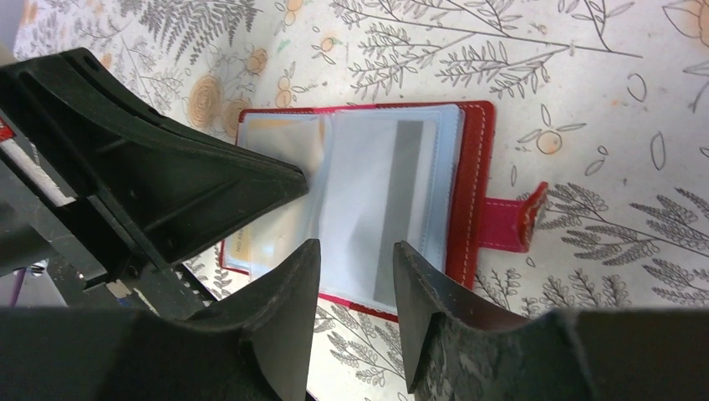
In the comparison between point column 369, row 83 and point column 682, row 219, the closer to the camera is point column 682, row 219.
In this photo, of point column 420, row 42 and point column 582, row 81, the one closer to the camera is point column 582, row 81.
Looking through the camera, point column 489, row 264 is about 6.0 in away.
